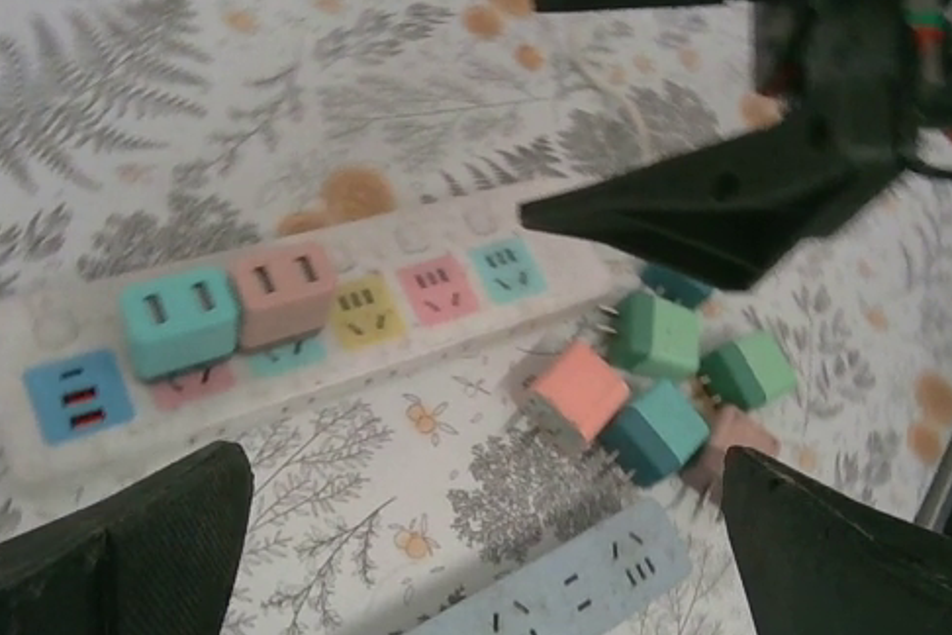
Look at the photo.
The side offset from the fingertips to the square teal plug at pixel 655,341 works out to 9.5 cm to the right.
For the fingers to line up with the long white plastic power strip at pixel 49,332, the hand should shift 17.8 cm to the left.
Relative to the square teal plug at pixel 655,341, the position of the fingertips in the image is lower.
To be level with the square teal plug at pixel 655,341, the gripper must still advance 20.1 cm.
